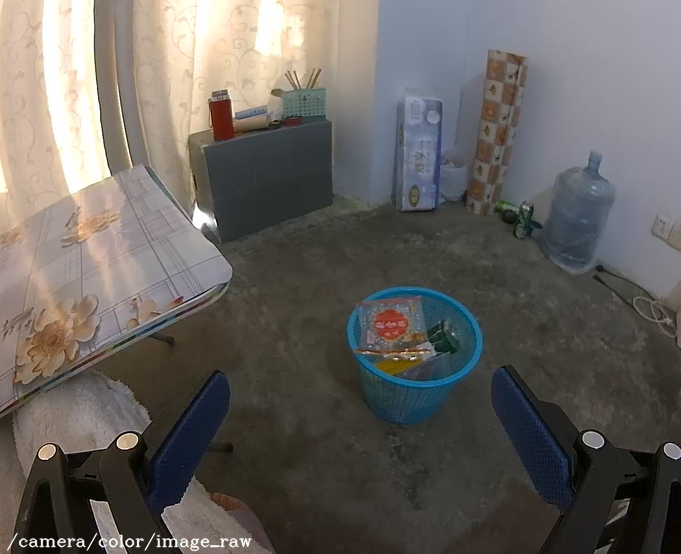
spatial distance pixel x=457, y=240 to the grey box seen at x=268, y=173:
82.3 centimeters
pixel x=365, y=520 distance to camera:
46.2 centimeters
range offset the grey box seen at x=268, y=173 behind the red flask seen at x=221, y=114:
19.3 centimeters
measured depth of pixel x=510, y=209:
149.0 centimeters
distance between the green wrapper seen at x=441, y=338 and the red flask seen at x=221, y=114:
109.7 centimeters
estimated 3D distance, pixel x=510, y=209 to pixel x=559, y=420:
167.6 centimeters
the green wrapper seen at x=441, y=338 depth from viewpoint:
58.5 centimeters
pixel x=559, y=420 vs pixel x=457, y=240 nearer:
pixel x=559, y=420
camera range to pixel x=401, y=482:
52.3 centimeters
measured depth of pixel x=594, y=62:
88.8 centimeters
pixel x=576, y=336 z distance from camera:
81.9 centimeters
